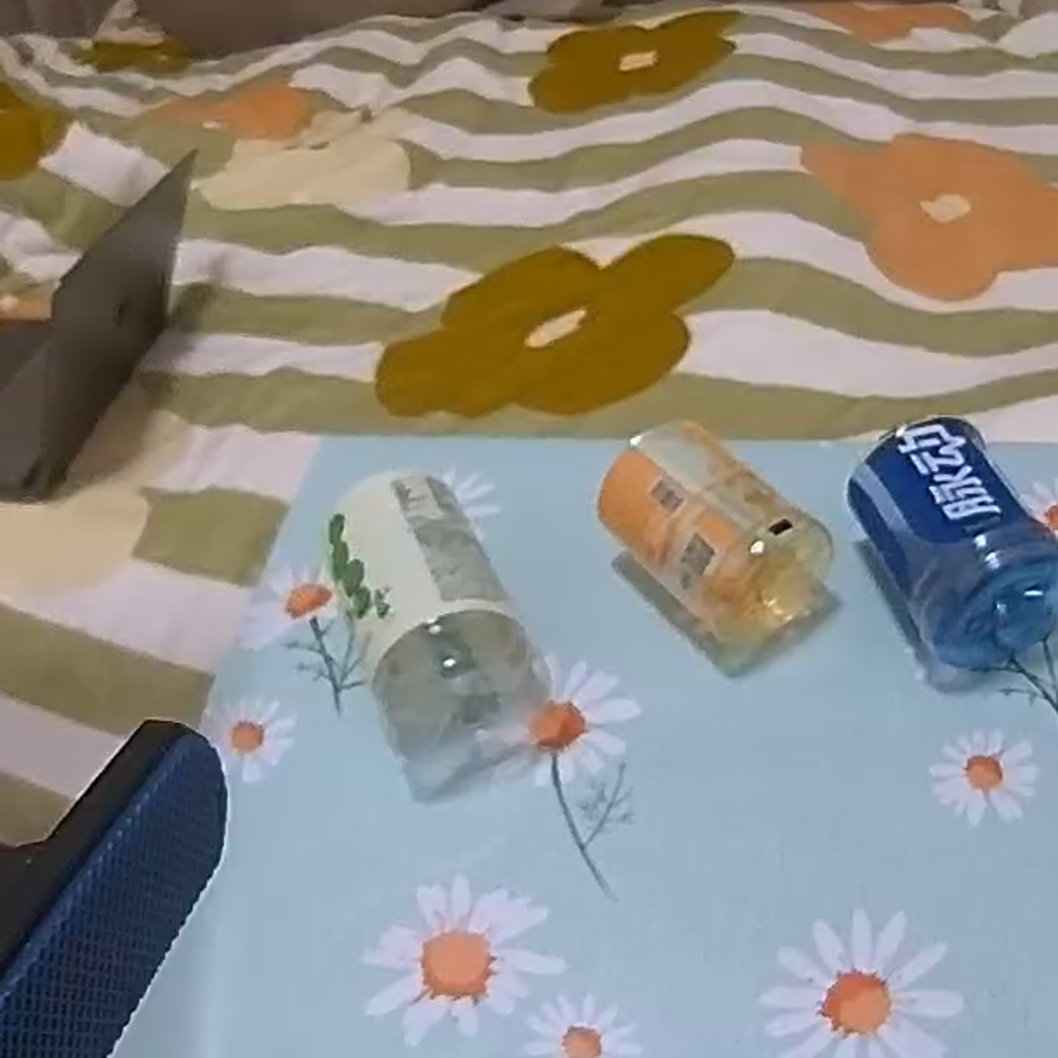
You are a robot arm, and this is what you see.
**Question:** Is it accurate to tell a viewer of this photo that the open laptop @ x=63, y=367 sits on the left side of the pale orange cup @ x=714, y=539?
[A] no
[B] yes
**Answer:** B

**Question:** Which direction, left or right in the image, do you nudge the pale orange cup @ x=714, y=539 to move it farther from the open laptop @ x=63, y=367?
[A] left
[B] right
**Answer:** B

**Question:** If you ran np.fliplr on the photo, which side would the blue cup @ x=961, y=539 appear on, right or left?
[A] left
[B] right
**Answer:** A

